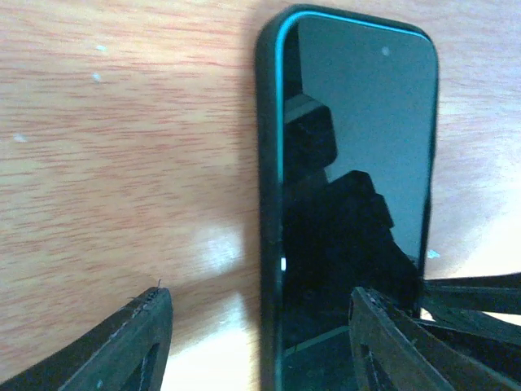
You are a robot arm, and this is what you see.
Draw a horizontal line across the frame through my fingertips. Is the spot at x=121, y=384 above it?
No.
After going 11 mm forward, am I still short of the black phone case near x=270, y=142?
Yes.
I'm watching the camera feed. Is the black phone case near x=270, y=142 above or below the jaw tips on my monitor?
Above.
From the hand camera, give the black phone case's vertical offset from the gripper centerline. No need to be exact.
44 mm up.
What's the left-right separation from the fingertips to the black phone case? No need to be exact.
3 mm to the right.
